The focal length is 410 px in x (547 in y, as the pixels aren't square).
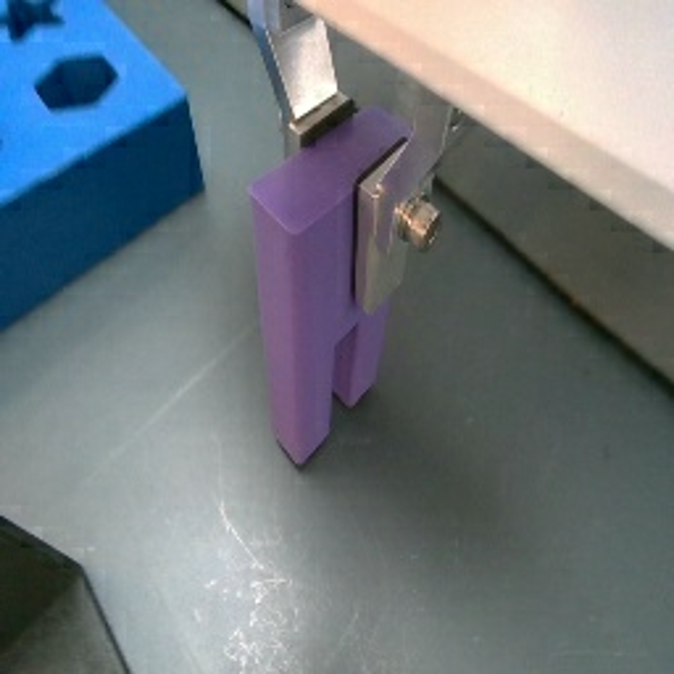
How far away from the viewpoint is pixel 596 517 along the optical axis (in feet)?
0.611

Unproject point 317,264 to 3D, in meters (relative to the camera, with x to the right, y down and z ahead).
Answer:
(-0.004, -0.016, 0.124)

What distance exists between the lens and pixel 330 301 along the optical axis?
13.9 centimetres

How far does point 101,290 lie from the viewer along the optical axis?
0.746 feet

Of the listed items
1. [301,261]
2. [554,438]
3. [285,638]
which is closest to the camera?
[301,261]

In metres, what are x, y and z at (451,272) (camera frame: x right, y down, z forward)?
(0.073, -0.029, 0.244)

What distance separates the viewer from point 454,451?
7.75 inches

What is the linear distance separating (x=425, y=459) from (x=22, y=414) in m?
0.193

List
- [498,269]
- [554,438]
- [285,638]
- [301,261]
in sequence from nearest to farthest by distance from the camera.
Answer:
[301,261], [285,638], [554,438], [498,269]

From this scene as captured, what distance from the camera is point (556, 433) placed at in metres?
0.203

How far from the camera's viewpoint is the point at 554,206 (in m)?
0.233

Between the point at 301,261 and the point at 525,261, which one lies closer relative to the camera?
the point at 301,261

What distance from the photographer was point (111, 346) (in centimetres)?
21.3

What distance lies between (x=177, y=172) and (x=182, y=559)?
0.164m

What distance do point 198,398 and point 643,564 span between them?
21.0cm

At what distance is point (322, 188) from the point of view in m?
0.120

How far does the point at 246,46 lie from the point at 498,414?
11.53 inches

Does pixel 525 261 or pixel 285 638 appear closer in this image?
pixel 285 638

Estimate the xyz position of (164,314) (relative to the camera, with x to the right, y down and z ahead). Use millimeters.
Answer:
(-89, -9, 223)

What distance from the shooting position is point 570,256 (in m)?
0.230

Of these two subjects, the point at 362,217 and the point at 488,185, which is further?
the point at 488,185

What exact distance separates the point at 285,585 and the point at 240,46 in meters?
0.314

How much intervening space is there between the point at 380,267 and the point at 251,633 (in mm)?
118
